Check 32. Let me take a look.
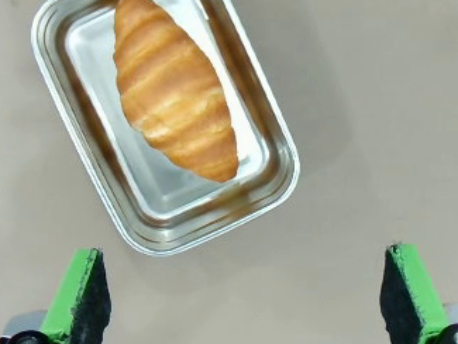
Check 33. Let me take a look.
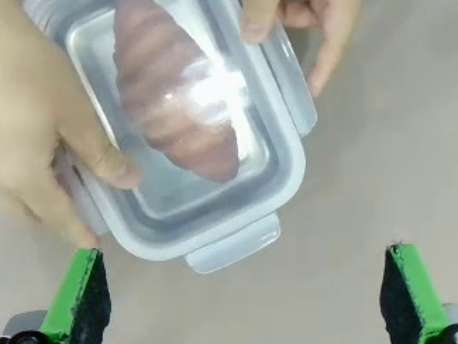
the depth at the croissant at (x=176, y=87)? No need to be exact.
Approx. 32 cm
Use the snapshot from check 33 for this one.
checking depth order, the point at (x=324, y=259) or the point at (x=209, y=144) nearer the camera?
The point at (x=209, y=144)
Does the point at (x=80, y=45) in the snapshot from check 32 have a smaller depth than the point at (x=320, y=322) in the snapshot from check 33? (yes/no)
Yes
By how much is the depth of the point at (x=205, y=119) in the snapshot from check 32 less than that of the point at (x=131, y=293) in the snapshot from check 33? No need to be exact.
6 cm
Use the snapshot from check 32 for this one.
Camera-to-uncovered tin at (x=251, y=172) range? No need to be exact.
Approx. 39 cm
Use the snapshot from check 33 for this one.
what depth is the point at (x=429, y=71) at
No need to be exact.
Approx. 38 cm
